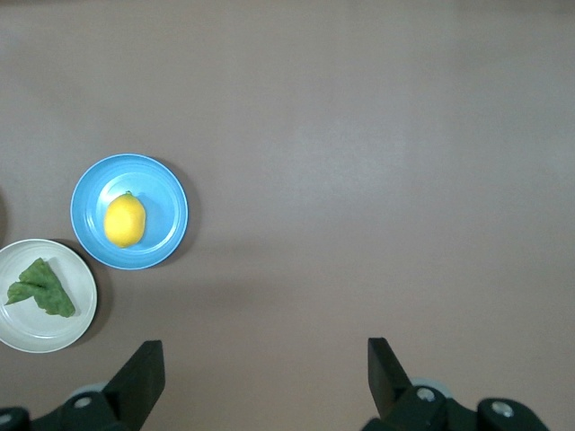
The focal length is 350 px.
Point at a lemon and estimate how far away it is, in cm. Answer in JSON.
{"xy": [124, 219], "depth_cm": 54.8}
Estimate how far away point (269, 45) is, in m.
0.604
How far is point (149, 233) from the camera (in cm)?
60.8
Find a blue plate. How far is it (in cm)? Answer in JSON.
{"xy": [119, 174], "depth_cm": 60.0}
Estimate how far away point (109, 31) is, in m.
0.597
